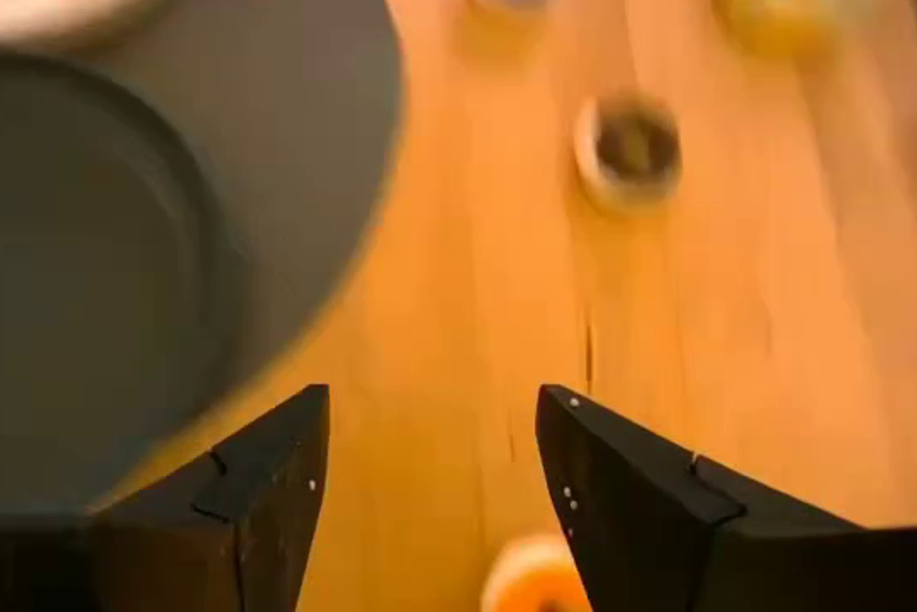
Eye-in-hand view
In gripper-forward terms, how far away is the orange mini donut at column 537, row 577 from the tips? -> 0.060m
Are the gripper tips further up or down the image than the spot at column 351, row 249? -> down
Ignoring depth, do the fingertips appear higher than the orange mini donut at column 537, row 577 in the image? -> yes
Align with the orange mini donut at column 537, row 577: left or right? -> right
